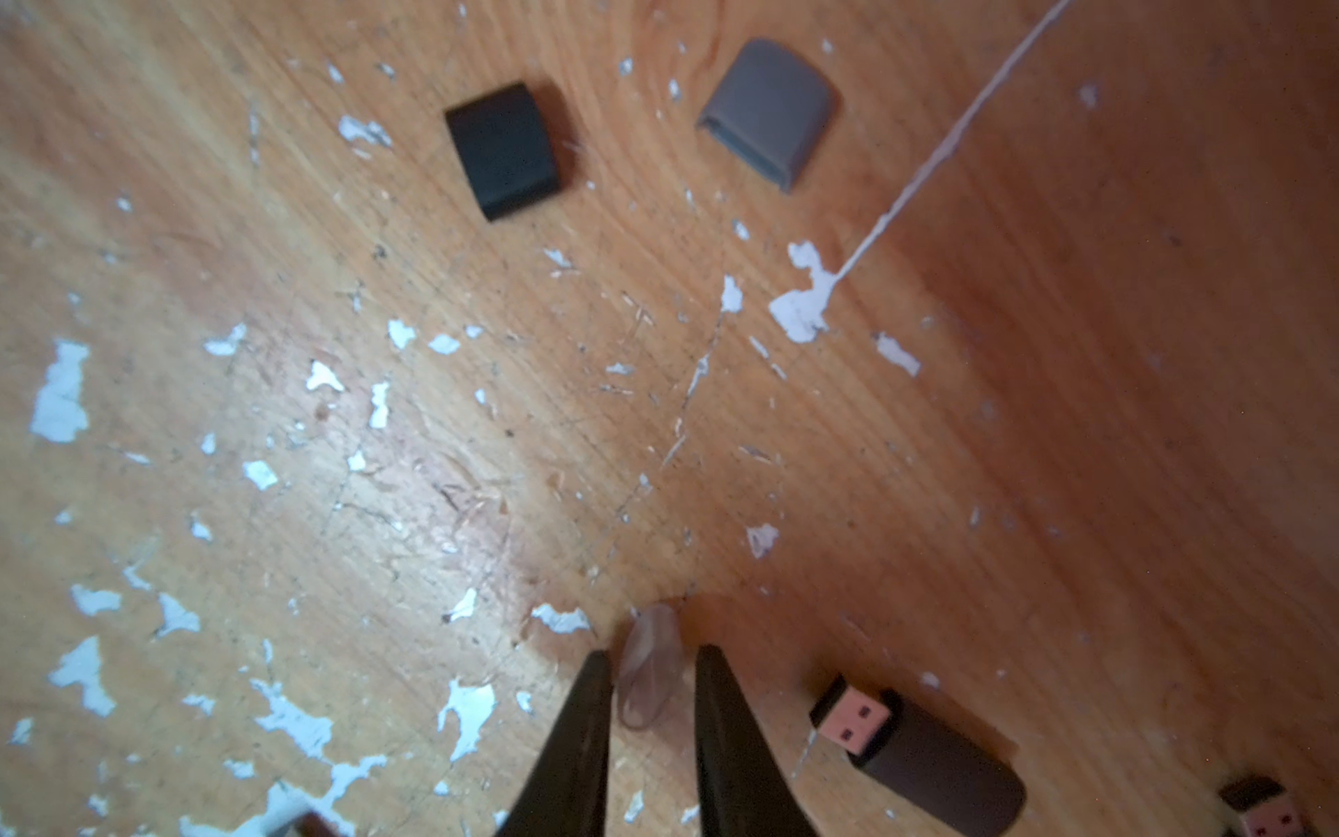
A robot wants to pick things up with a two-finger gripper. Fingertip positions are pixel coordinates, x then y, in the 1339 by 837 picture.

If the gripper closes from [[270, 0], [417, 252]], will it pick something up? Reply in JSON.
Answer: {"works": false, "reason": "misses"}

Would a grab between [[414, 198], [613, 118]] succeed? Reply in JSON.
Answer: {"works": true}

